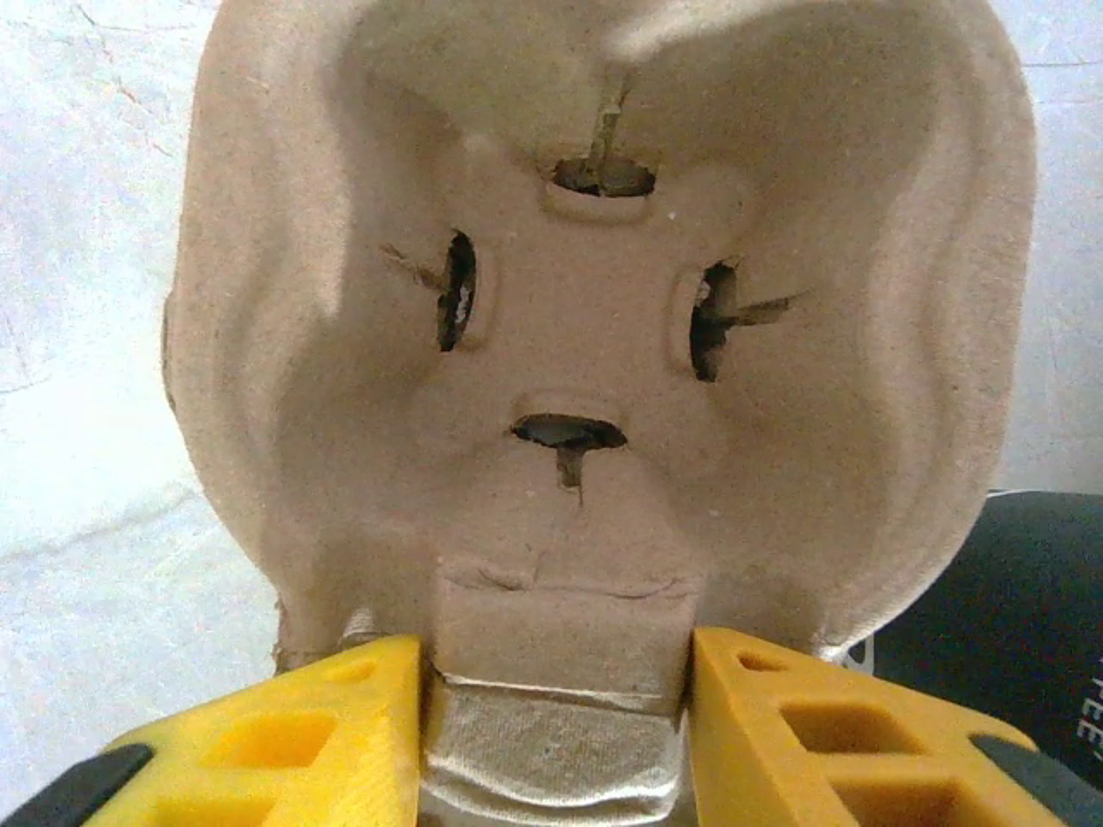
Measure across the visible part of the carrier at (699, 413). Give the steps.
Real size ≈ 10.5 cm
Opposite edges: (176, 413), (1003, 413)
Size in the image = 1003 - 176 = 827 px
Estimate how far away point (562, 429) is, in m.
0.123
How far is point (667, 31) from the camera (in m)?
0.093
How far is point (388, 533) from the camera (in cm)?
9.0
